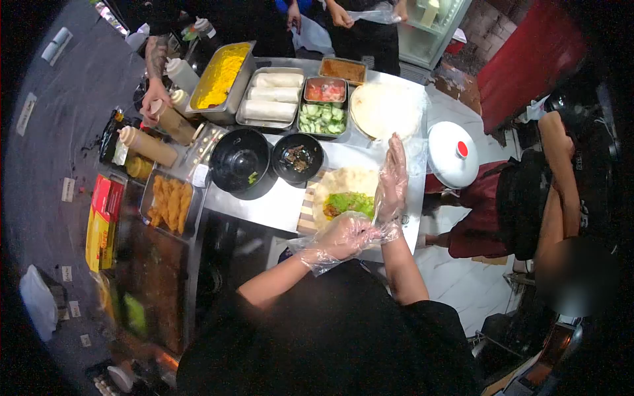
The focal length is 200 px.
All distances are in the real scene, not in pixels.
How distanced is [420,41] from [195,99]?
159.5 cm

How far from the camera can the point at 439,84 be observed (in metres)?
1.541

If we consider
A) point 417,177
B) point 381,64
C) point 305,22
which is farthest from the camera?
point 381,64

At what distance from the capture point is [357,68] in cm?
63.8

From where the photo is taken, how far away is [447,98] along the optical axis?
5.026ft

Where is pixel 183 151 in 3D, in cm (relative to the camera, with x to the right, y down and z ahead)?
(-51.7, -15.3, 67.1)

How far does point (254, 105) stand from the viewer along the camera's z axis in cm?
59.5

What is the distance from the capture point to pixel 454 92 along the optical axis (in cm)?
150.6

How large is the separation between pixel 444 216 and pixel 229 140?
1452 millimetres

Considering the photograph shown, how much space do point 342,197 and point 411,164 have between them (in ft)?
0.869

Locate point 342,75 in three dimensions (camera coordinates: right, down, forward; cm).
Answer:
(10.3, -40.9, 63.7)

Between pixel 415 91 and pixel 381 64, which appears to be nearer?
pixel 415 91

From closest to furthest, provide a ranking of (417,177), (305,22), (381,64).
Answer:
(417,177) < (305,22) < (381,64)

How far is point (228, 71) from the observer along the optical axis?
2.088 ft

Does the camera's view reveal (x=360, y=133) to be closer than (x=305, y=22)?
Yes

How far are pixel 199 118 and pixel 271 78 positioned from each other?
0.928 feet

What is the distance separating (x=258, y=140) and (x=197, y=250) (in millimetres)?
427

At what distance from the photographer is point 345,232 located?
326 mm

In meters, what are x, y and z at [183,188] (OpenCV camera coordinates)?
(-0.421, -0.005, 0.558)

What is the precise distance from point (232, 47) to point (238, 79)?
194 millimetres

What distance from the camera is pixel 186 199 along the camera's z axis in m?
0.547

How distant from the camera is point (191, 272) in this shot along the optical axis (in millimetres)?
569
